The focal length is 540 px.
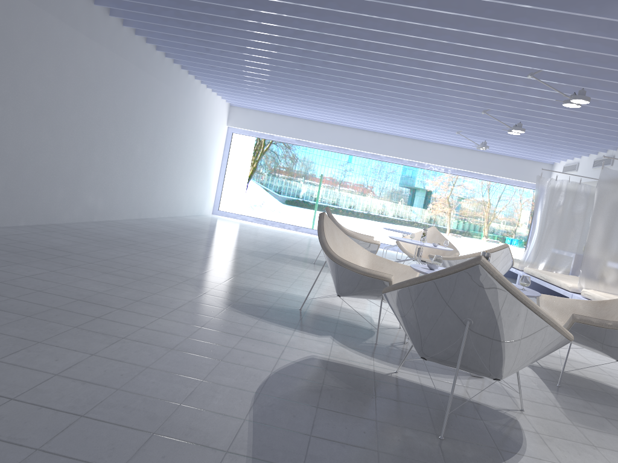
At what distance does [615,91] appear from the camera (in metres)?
5.35

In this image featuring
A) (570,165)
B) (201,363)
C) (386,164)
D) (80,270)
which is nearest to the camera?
(201,363)

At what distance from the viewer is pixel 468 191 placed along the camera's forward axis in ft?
43.0

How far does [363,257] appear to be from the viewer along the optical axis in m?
4.18

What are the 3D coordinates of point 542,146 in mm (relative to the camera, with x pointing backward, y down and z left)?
(-9469, -1500, -4127)

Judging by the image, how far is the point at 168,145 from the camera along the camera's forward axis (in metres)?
8.78

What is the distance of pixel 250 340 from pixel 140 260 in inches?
84.1

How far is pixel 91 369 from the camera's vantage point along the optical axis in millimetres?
2173

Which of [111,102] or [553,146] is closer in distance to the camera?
[111,102]

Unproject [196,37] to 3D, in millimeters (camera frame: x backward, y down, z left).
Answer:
(-6479, -2356, 1362)

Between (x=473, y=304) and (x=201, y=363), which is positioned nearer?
(x=473, y=304)

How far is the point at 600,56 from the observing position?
4.70 meters

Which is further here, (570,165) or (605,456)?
(570,165)

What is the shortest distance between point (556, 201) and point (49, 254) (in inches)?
290

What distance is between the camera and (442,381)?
9.60 feet

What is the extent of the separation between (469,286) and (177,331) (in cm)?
157

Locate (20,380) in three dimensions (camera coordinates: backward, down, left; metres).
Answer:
(-1.95, 0.54, 1.05)

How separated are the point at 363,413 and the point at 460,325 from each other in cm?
56

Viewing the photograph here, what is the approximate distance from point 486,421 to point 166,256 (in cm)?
361

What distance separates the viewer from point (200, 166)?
10.6 metres

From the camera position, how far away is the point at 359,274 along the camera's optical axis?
11.2 ft

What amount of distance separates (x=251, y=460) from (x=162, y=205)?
25.4ft

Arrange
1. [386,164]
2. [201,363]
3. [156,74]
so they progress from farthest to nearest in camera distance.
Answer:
[386,164], [156,74], [201,363]
